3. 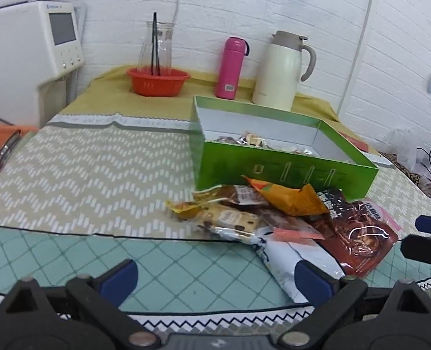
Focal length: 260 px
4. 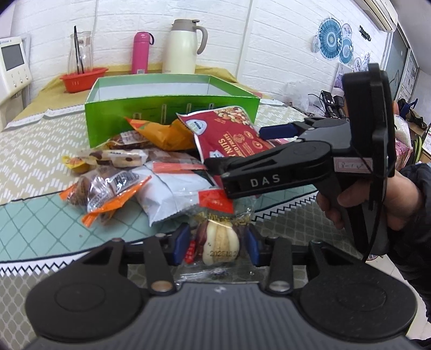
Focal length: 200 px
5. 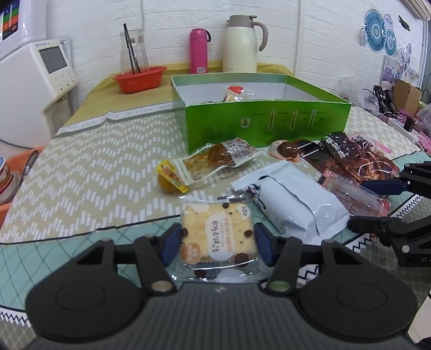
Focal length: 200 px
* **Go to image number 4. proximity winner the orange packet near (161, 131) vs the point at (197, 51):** the orange packet near (161, 131)
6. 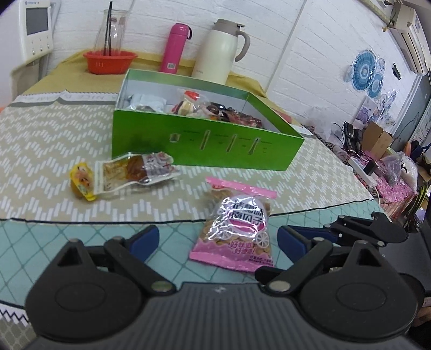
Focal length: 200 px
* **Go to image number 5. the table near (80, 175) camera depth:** 22.2 cm
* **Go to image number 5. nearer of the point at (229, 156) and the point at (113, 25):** the point at (229, 156)
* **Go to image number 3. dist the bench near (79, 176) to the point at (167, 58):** 49.7 cm
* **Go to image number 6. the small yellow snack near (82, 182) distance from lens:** 15.8 cm
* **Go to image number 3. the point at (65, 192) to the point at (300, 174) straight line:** 30.2 cm
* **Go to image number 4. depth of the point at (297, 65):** 100.9 cm
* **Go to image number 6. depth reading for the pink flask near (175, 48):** 56.5 cm
